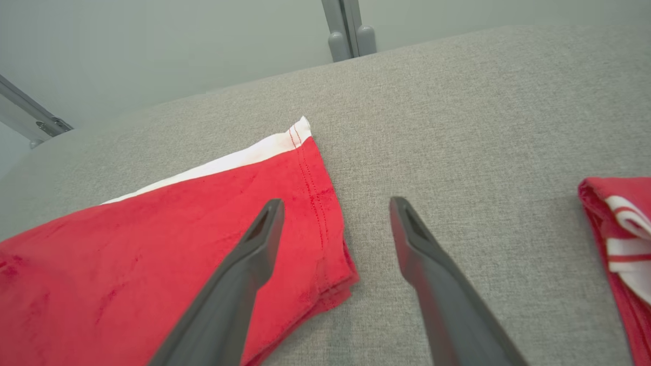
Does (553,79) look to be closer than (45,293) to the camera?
No

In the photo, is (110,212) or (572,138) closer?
(572,138)

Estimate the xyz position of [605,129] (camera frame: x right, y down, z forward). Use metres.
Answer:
(0.197, -0.038, 0.179)

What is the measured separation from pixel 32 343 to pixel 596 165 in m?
0.399

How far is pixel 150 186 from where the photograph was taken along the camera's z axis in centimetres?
26.5

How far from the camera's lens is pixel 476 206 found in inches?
6.69

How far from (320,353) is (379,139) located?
0.519 feet

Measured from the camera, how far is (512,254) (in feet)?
0.492

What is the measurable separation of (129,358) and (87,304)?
0.058 metres

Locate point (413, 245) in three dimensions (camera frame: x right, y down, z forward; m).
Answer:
(0.027, 0.019, 0.082)

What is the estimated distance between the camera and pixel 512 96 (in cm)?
21.6

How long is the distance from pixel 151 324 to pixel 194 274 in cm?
3.8

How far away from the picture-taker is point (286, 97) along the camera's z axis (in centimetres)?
30.4

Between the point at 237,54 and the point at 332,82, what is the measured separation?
0.493 metres

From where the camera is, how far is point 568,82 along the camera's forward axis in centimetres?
21.2

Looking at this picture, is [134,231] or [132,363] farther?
[134,231]

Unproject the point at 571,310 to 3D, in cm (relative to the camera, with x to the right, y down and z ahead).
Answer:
(12.4, 6.5, 12.9)

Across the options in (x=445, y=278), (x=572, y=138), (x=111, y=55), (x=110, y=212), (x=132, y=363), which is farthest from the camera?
(x=111, y=55)

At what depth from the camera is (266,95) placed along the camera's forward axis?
0.319 m

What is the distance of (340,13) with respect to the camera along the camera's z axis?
1.949ft

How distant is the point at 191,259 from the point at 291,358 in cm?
9.5

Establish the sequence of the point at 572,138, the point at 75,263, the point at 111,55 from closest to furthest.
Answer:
the point at 572,138, the point at 75,263, the point at 111,55

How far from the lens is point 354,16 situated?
0.595 metres
